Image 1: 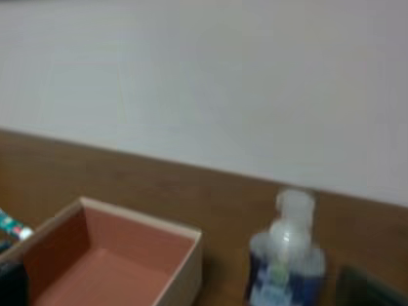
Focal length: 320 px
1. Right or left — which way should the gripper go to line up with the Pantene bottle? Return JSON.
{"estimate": "right"}
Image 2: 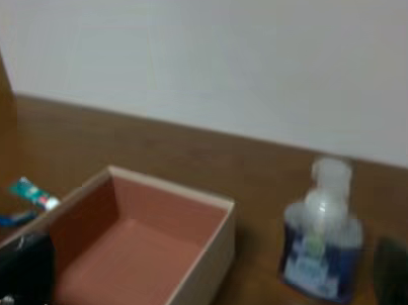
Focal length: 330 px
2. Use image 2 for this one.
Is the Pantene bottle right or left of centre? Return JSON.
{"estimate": "right"}
